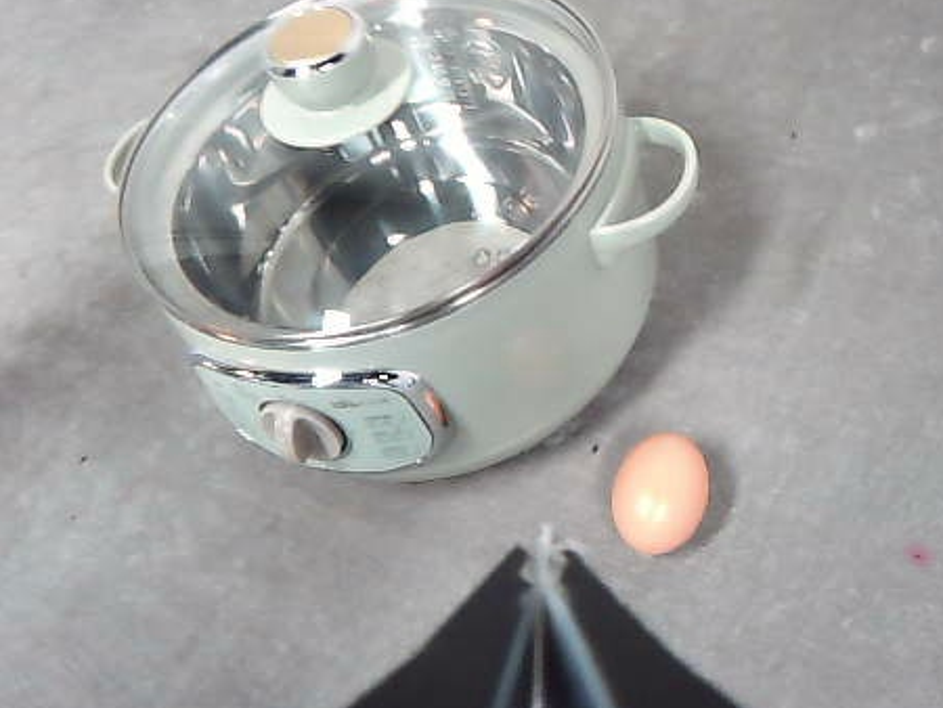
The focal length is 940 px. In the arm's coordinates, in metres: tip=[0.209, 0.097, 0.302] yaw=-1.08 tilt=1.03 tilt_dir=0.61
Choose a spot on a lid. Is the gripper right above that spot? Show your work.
Lid: pixel (405, 197)
Spot straight below the gripper: below the picture
Error right in the picture ≈ -0.126 m
Error up in the picture ≈ 0.346 m
Picture right, in the arm's axes = (cos(yaw), sin(yaw)) = (cos(-1.08), sin(-1.08)) = (0.471, -0.882)
Picture up, in the arm's axes = (-sin(yaw), cos(yaw)) = (0.882, 0.471)
Move = error right · picture right + error up · picture up = -0.126 · (0.471, -0.882) + 0.346 · (0.882, 0.471) = (0.246, 0.274) m
Goal = tip + move = (0.209, 0.097) + (0.246, 0.274) = (0.455, 0.371) m
Length of the move = √(0.246² + 0.274²) = 0.368 m
Lined up (within 0.02 m)? 0.368 ≥ 0.02, so no
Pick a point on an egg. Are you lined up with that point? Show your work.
Egg: pixel (663, 482)
Spot straight below the gripper: below the picture
Error right in the picture ≈ 0.006 m
Error up in the picture ≈ 0.156 m
Picture right, in the arm's axes = (cos(yaw), sin(yaw)) = (cos(-1.08), sin(-1.08)) = (0.471, -0.882)
Picture up, in the arm's axes = (-sin(yaw), cos(yaw)) = (0.882, 0.471)
Move = error right · picture right + error up · picture up = 0.006 · (0.471, -0.882) + 0.156 · (0.882, 0.471) = (0.140, 0.068) m
Goal = tip + move = (0.209, 0.097) + (0.140, 0.068) = (0.349, 0.165) m
Length of the move = √(0.140² + 0.068²) = 0.156 m
Lined up (within 0.02 m)? 0.156 ≥ 0.02, so no
